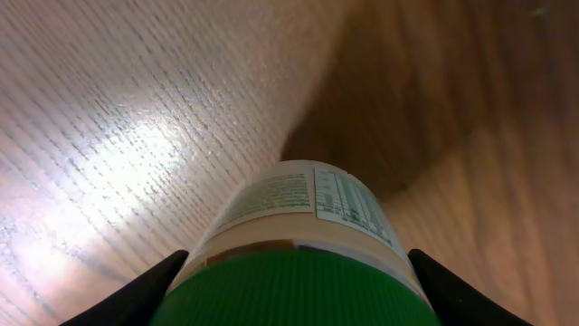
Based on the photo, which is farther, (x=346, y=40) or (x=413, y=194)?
(x=413, y=194)

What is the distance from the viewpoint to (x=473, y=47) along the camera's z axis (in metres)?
0.124

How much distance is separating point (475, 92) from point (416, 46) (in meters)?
0.036

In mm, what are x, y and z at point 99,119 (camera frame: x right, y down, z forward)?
(-91, -21, 139)

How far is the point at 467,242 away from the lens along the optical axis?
0.163 m

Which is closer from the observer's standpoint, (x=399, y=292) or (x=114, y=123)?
(x=399, y=292)

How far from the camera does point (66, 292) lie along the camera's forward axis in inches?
7.21

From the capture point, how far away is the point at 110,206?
157 mm

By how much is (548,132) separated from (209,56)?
0.531 feet

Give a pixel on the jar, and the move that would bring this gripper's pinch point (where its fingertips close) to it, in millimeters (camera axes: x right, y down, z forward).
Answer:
(303, 204), offset (4, -23, -17)

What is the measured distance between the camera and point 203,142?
0.468 feet

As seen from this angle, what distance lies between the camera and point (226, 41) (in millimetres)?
125

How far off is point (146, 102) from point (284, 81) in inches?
2.56

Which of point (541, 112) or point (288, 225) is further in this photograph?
point (541, 112)

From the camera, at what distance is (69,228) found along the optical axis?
16.4 centimetres

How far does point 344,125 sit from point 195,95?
70 mm

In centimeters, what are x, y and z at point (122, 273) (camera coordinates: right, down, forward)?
(-10.2, 6.6, 17.6)

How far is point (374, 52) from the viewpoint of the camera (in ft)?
0.413
